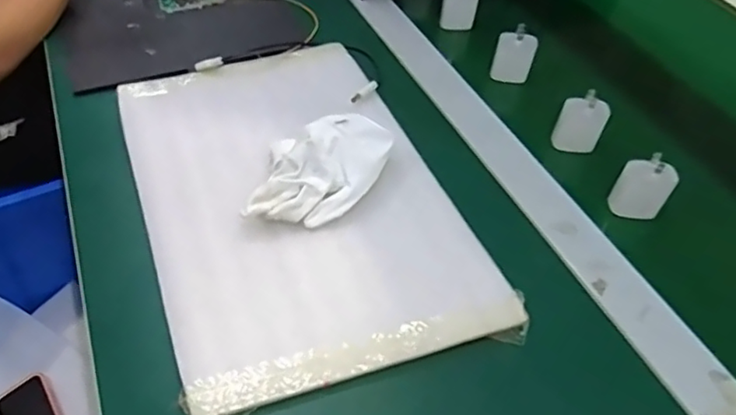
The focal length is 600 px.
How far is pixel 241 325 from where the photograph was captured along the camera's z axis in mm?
468

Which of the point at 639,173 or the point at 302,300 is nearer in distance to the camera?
the point at 302,300

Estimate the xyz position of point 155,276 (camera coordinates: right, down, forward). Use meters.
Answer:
(-0.180, 0.059, 0.489)

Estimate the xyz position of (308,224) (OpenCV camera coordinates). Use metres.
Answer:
(-0.055, 0.016, 0.536)

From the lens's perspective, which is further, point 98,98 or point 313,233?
point 98,98

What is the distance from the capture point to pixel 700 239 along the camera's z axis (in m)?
0.784

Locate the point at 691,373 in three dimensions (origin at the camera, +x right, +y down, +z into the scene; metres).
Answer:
(0.234, 0.123, 0.482)

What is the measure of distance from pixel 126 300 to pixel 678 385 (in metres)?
0.423

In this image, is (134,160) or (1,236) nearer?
(134,160)

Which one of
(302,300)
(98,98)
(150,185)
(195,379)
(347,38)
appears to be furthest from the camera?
(347,38)

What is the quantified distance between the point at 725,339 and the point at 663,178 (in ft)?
0.944

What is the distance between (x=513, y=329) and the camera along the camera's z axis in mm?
491

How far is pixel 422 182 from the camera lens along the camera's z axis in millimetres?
572

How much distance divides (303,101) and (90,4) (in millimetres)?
359

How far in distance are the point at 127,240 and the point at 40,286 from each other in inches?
17.91

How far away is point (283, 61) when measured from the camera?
2.305 ft

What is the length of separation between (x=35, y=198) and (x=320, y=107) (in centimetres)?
44.6

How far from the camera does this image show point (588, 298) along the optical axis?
52.6cm

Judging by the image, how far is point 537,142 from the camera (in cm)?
77.8

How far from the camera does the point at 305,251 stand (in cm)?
52.3

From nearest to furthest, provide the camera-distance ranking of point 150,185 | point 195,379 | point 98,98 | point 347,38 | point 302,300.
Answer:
1. point 195,379
2. point 302,300
3. point 150,185
4. point 98,98
5. point 347,38

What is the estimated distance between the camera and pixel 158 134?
59.8cm

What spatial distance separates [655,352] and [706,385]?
0.039 metres
